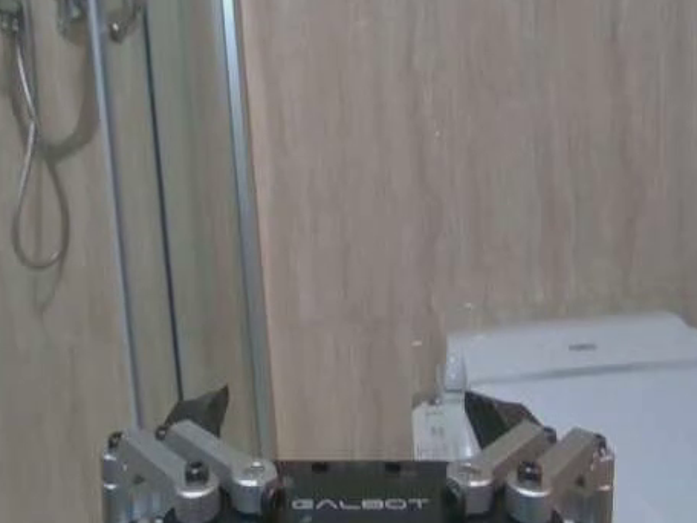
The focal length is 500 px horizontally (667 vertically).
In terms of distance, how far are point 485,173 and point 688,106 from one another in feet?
1.350

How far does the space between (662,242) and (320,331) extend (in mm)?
730

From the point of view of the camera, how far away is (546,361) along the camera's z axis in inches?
31.97

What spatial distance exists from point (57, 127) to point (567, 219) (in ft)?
3.639

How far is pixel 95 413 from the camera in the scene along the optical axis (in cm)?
110.8

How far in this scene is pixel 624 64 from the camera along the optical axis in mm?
1012

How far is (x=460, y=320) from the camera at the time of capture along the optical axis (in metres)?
1.077

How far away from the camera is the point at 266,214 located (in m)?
1.091

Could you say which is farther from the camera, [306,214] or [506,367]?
[306,214]

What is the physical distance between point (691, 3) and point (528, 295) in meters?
0.533

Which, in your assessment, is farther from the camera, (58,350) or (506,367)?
(58,350)

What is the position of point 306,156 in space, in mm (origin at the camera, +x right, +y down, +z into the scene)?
(-96, -171, 1073)

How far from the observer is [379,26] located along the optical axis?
1.030 meters

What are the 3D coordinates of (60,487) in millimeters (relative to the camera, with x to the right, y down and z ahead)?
(-673, 394, 1124)

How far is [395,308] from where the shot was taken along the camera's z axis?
107.9 cm

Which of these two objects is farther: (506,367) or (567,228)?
(567,228)

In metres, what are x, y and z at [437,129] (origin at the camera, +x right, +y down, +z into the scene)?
(0.184, -0.209, 1.047)

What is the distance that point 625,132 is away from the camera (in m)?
1.028

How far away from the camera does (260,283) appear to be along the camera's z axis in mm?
1070

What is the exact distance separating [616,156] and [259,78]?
0.760 m

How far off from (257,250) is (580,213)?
0.684 meters
